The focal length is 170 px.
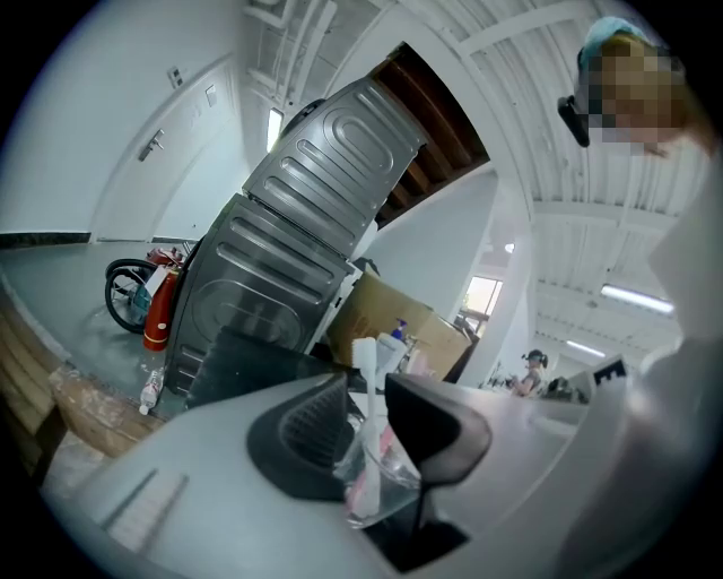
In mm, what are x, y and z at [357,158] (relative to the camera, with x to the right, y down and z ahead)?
(-27, -528, 589)

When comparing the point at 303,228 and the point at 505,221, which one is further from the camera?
the point at 505,221

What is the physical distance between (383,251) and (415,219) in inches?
20.42

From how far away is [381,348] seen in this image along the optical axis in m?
0.456

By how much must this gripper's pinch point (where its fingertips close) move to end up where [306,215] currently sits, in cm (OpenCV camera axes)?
(-21.1, -31.4, 44.6)

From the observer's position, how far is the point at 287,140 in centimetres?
45.3

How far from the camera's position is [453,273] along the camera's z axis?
3.905 feet

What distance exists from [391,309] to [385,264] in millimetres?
1211

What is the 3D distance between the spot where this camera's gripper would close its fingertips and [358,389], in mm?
343

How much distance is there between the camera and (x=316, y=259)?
61.1cm

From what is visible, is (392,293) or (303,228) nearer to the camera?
(303,228)

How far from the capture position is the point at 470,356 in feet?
4.994

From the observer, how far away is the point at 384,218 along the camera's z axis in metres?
1.993

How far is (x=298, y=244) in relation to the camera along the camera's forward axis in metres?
0.566

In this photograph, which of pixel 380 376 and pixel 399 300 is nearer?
pixel 380 376

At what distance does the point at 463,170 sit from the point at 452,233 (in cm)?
72.4

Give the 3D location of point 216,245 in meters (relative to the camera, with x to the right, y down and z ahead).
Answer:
(-0.472, -0.139, 0.435)

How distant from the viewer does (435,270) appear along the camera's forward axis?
1324 millimetres

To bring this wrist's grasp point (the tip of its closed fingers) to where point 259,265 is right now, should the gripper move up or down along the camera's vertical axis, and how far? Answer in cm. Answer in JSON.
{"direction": "up", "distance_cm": 13.5}

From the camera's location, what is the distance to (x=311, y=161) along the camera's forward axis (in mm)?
512

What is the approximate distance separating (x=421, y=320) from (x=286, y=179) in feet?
2.286

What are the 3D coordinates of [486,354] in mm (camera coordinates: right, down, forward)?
(1206, 645, 1417)

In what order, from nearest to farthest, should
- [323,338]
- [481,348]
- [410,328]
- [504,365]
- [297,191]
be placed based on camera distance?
[297,191] → [410,328] → [323,338] → [481,348] → [504,365]

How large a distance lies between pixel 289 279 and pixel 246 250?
17.6 cm

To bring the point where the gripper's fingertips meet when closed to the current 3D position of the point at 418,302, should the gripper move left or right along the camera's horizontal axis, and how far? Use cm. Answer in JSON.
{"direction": "right", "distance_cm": 20.1}

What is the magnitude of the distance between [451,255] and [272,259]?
1.262m

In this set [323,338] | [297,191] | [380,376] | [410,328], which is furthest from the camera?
[323,338]
